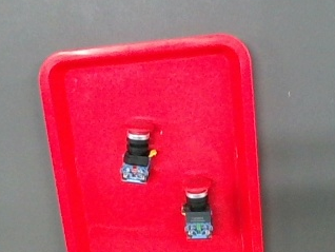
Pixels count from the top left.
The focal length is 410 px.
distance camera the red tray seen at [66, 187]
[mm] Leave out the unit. 546
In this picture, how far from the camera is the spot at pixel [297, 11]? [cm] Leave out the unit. 49.3
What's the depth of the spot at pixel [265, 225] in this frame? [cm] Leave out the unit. 55.3
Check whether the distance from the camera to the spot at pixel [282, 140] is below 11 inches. no
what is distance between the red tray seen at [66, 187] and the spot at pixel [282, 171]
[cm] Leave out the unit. 28.9
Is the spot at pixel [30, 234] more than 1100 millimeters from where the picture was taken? no
